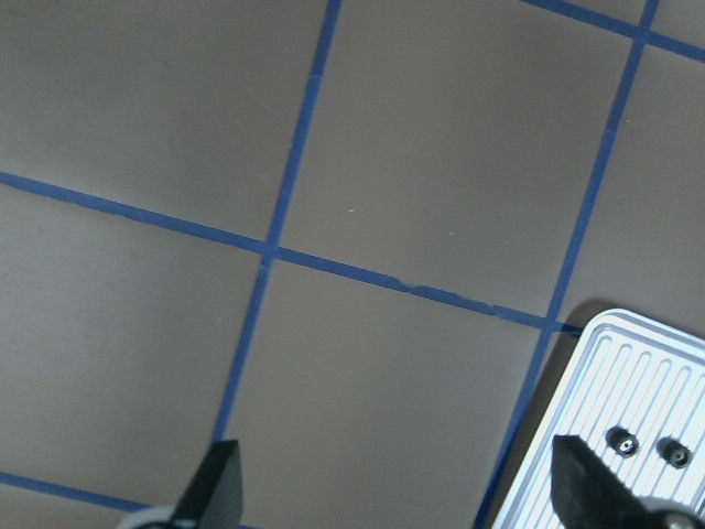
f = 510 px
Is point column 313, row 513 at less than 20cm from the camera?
No
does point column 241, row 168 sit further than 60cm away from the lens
No
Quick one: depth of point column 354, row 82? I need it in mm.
390mm
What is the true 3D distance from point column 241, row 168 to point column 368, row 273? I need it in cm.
12.9cm
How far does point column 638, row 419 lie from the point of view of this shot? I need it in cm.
44.5cm
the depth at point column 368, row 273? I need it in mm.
413mm
